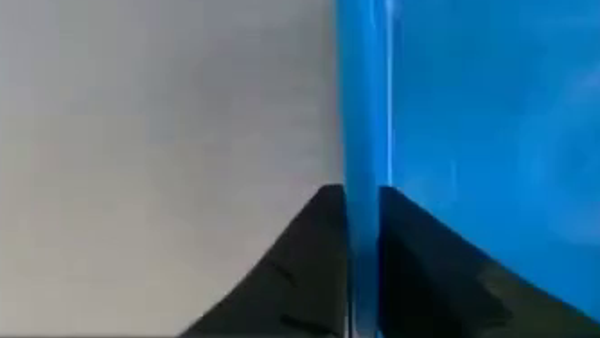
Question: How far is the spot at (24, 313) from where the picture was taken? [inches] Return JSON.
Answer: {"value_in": 6.2}

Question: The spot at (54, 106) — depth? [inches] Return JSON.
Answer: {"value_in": 5.4}

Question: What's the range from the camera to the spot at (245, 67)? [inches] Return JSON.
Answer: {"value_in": 5.3}

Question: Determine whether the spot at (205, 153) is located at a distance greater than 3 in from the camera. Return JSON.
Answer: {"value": true}

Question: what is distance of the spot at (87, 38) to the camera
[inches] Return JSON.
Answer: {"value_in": 5.2}

